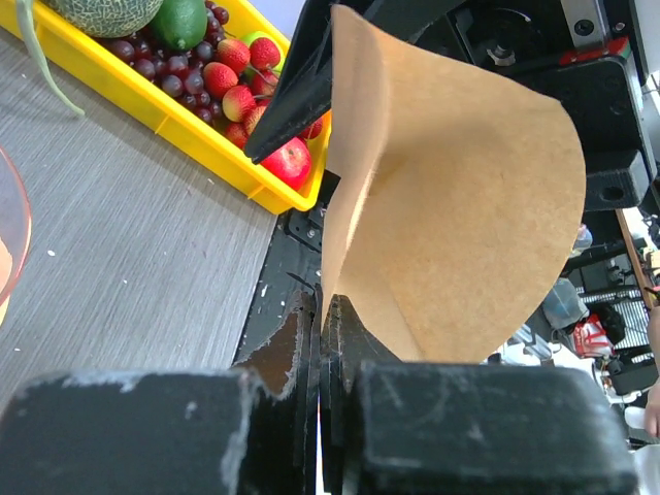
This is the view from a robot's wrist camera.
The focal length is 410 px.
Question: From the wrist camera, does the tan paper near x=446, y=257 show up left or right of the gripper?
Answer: right

